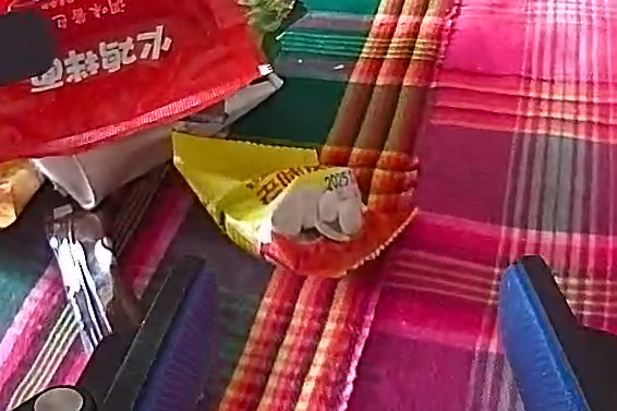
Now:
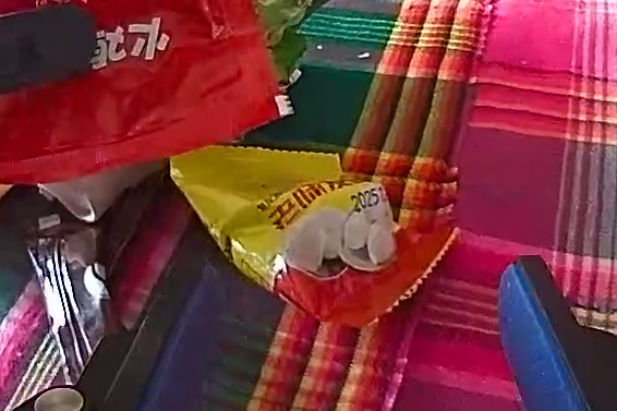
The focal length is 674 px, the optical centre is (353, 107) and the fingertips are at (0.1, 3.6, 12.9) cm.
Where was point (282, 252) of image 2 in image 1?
[267, 220]
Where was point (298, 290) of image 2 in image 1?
[280, 253]
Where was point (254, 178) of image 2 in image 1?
[244, 164]
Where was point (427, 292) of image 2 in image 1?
[391, 260]
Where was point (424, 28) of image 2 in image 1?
[392, 42]
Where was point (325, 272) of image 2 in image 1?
[303, 237]
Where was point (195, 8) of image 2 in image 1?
[193, 17]
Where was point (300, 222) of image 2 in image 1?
[282, 197]
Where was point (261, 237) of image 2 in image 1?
[249, 210]
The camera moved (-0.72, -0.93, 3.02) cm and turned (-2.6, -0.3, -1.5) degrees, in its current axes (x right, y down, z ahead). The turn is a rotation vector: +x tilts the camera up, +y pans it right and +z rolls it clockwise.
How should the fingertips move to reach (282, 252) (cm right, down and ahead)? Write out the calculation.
Match in image 1: (267, 220)
Lens distortion: small
Corrected for the turn = (267, 220) rotated by (2.6, 0.3, 1.5) degrees = (269, 186)
Shift in y = 186 − 252 = -66 px
Pixels from centre = 186 − 107 = 79 px
Depth = (focal length × move down − pixels from centre × move ahead) ÷ shift = (674 × (-0.93) − 79 × 3.02) ÷ (-66) = (-626.82 − 238.58) ÷ (-66) = -865.4 ÷ (-66) = 13.1 cm
Right of the camera = (x − centre x) × depth ÷ focal length = (282 − 353) × 13.1 ÷ 674 = -1.4 cm
Down from the camera = (y − centre y) × depth ÷ focal length = (252 − 107) × 13.1 ÷ 674 = 2.8 cm
From the fingertips = (right, down, depth) − fingertips = (-1.4, 2.8, 13.1) − (0.1, 3.6, 12.9) = (-1.5, -0.8, 0.2) cm
Is that point where the fingertips would close? yes
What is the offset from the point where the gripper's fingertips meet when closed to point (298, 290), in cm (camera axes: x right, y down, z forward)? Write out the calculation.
Match in image 1: (280, 253)
Lens distortion: small
Corrected for the turn = (280, 253) rotated by (2.6, 0.3, 1.5) degrees = (281, 219)
Shift in y = 219 − 290 = -71 px
Pixels from centre = 219 − 107 = 112 px
Depth = (focal length × move down − pixels from centre × move ahead) ÷ shift = (674 × (-0.93) − 112 × 3.02) ÷ (-71) = (-626.82 − 338.24) ÷ (-71) = -965.06 ÷ (-71) = 13.6 cm
Right of the camera = (x − centre x) × depth ÷ focal length = (298 − 353) × 13.6 ÷ 674 = -1.1 cm
Down from the camera = (y − centre y) × depth ÷ focal length = (290 − 107) × 13.6 ÷ 674 = 3.7 cm
From the fingertips = (right, down, depth) − fingertips = (-1.1, 3.7, 13.6) − (0.1, 3.6, 12.9) = (-1.2, 0.1, 0.7) cm
Is that point where the fingertips would close? maybe
